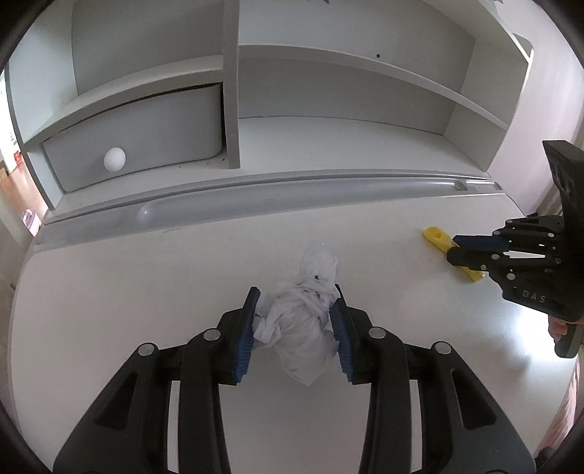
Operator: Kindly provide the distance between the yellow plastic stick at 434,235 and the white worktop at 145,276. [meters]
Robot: 0.237 meters.
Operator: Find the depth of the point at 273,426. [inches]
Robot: 3.3 inches.
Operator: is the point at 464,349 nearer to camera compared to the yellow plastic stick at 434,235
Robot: Yes.
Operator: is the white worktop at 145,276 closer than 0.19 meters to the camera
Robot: Yes.
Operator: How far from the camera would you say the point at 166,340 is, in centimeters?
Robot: 10.6 centimeters.
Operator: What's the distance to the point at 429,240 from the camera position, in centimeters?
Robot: 17.9 centimeters.
